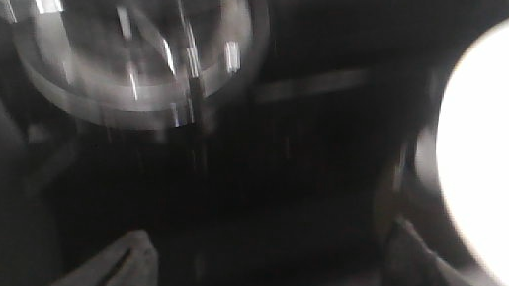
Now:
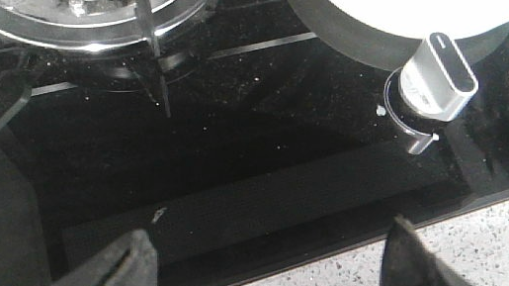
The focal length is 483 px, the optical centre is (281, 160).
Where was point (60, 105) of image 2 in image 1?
[113, 165]
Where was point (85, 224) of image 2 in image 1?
hidden
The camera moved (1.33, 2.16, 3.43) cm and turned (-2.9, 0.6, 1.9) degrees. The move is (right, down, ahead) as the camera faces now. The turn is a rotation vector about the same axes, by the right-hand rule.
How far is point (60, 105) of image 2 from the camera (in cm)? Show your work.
In image 1: (113, 165)
Lens distortion: small
Corrected for the turn = (113, 165) rotated by (2.9, -0.6, -1.9) degrees = (107, 146)
Disparity in x = 107 - 60 = 47 px
Pixels from centre = 107 - 281 = -174 px
Depth = (focal length · move right - pixels from centre · move ahead) / disparity = (483 · 1.33 - (-174) · 3.43) / 47 = (642.39 - (-596.82)) / 47 = 1239.21 / 47 = 26.4 cm
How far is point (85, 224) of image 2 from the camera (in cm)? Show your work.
In image 1: hidden, so can't triangulate
Estimated depth ≈ 24.4 cm
